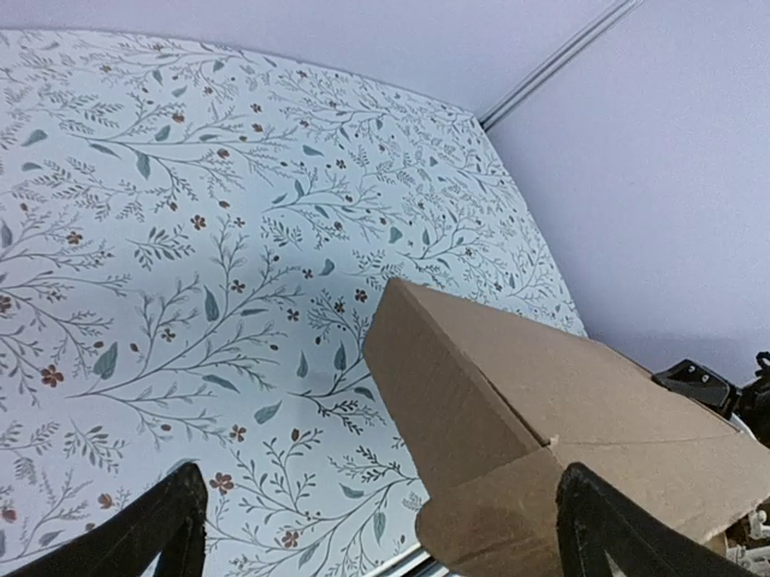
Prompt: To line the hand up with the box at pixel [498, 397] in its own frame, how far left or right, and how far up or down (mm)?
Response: right 47, down 21

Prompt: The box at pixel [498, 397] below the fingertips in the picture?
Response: no

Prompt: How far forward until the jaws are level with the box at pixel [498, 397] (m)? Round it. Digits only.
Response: 0.06

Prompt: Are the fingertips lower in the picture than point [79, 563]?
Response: no

